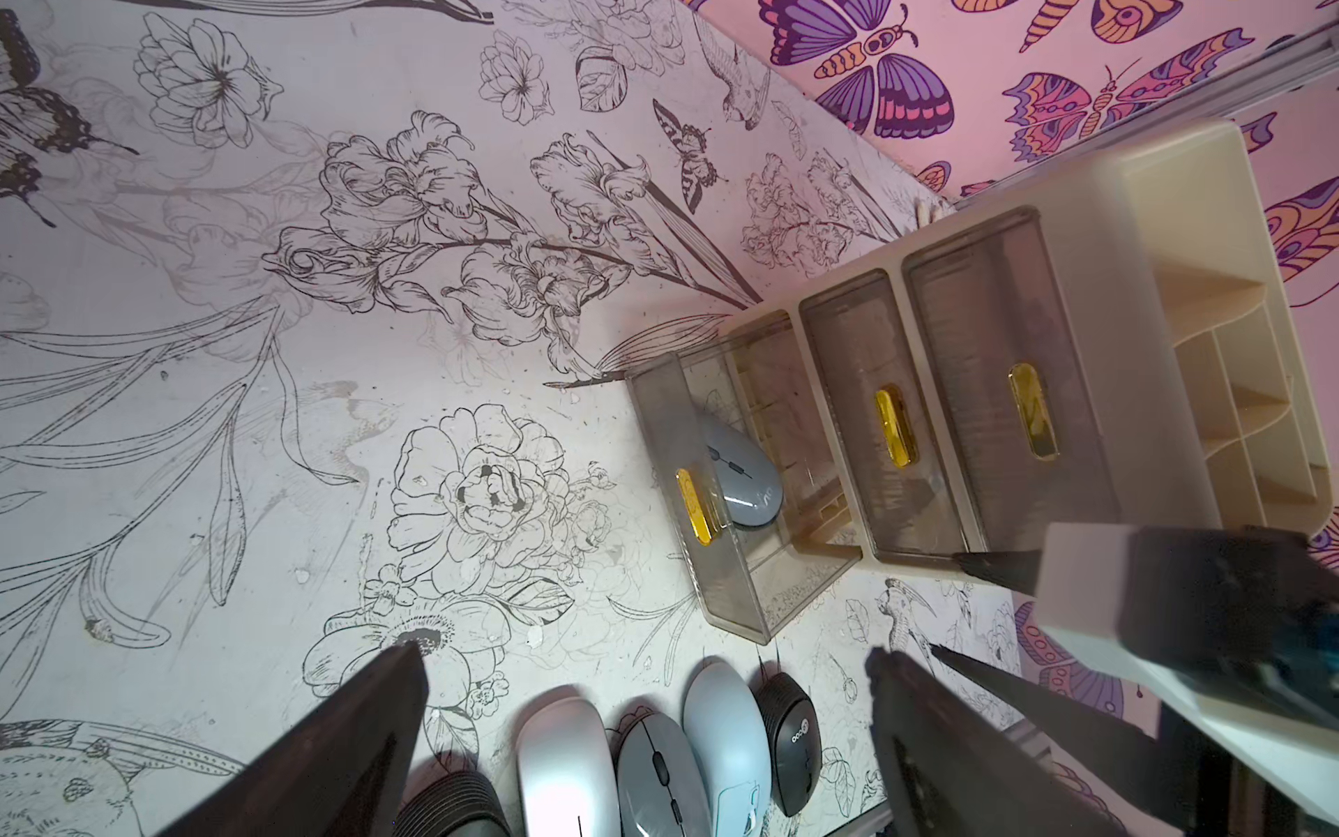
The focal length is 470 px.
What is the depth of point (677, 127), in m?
0.425
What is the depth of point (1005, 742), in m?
0.068
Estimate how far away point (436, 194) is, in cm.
29.4
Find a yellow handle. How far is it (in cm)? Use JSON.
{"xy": [685, 478], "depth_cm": 31.8}
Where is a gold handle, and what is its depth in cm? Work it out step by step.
Position in the image: (890, 402)
Opposite edges: (885, 388), (907, 465)
Span in the image = √((907 - 885)² + (465 - 388)²) = 80 px
Physical span ≈ 4.6 cm
Distance = focal length × physical span / span in the image = 470 × 4.6 / 80 = 27.0 cm
